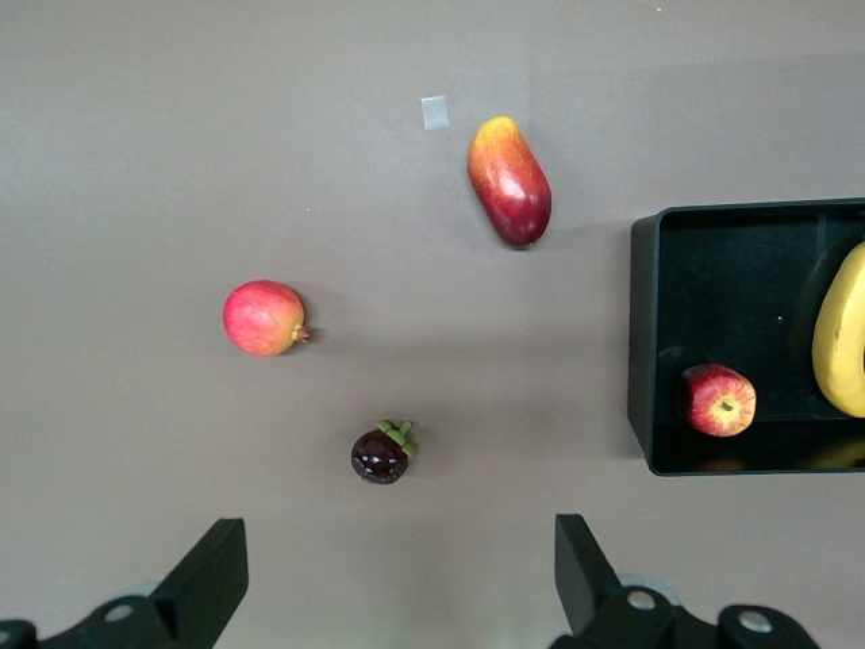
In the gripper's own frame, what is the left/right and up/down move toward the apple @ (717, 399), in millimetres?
Right by 276 millimetres, down by 32 millimetres
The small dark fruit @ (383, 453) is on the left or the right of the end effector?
Left
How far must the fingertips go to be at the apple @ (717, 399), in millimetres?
431 millimetres
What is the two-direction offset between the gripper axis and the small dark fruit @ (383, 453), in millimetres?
Left by 46 millimetres, down by 98 millimetres
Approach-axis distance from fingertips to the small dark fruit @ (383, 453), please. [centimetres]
37.0 centimetres
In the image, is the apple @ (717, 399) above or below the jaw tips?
Above
